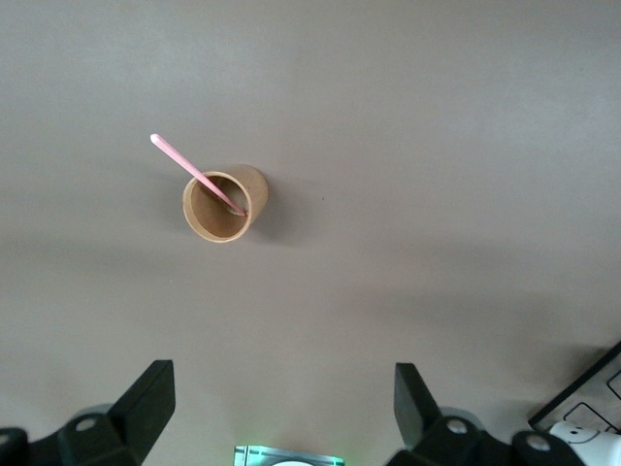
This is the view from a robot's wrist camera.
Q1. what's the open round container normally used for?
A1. Holding drinks or small items

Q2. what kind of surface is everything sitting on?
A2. A plain, smooth light grey surface with some soft shadows and reflections.

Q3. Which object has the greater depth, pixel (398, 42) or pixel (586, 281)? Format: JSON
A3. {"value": "pixel (586, 281)"}

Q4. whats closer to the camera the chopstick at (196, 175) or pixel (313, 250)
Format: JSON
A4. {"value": "chopstick at (196, 175)"}

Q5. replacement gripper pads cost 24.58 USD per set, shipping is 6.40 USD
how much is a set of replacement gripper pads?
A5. 24.58 USD

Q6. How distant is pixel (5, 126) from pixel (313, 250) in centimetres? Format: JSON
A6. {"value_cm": 47.7}

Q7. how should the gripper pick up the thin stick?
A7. Grip it gently near its raised end and pull it out along its length so the container doesn't tip.

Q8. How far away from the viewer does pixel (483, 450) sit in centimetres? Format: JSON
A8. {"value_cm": 9.9}

